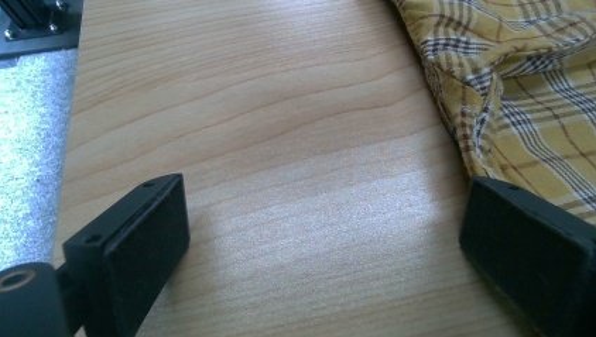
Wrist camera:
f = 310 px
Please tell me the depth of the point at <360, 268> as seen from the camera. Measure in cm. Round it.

10 centimetres

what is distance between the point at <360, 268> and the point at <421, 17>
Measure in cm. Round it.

10 centimetres

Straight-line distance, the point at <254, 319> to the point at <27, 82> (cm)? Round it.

123 centimetres

